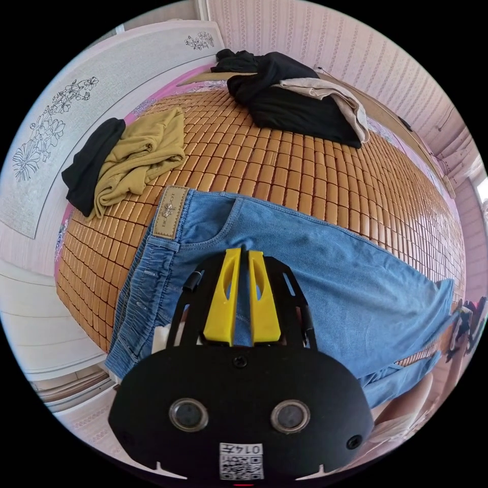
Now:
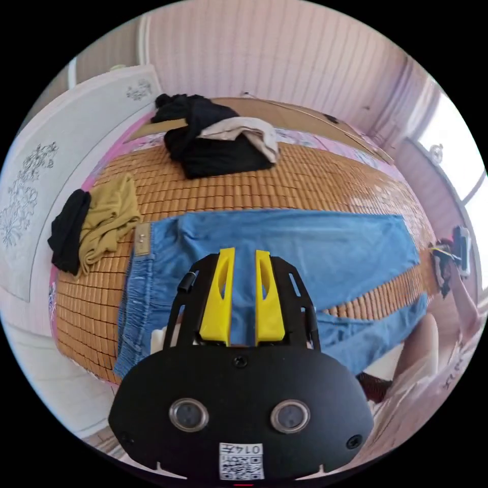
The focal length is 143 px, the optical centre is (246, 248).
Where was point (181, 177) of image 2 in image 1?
[246, 122]
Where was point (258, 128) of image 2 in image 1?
[352, 98]
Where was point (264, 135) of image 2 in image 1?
[357, 108]
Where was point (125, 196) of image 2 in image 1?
[169, 130]
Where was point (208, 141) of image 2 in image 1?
[288, 93]
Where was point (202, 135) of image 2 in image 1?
[281, 84]
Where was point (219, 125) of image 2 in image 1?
[304, 81]
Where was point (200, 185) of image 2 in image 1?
[271, 137]
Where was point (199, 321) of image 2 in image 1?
on the gripper
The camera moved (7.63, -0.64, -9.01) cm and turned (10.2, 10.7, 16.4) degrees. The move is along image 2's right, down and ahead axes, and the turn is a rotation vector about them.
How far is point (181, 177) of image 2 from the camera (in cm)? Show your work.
In image 1: (246, 122)
Lens distortion: too large to triangulate
Depth by eye ≈ 39.3 cm
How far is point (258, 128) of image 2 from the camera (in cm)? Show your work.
In image 1: (352, 98)
Lens distortion: too large to triangulate
Depth by eye ≈ 35.7 cm
